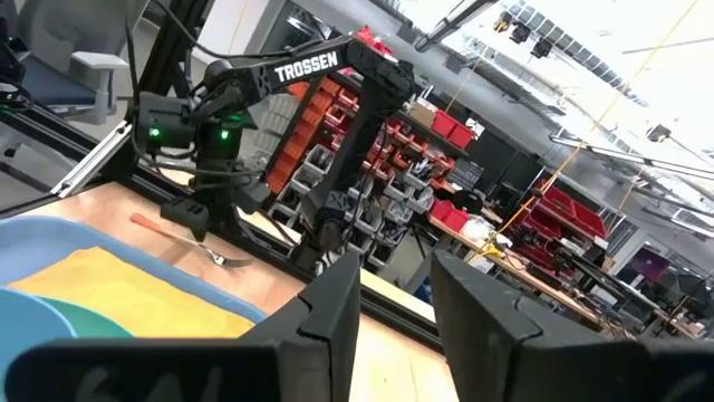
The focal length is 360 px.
(1) Which image half, right or left, should the arm drop a lid in so it is on the other side from the part of the yellow napkin at (93, 280)?
Options: left | right
Solution: right
(2) From the point of view of a person staring straight into this camera, is the yellow napkin at (93, 280) toward their left or right?
Options: right | left
Solution: right
